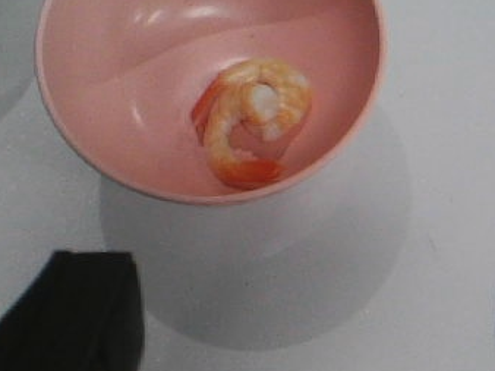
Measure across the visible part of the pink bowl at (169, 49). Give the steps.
True size ≈ 13.4 cm
Edge pixels: (37, 49), (384, 49)
Size in pixels = 384 - 37 = 347 px
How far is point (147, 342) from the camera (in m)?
0.295
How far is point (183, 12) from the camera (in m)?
0.335
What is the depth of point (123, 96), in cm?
31.8
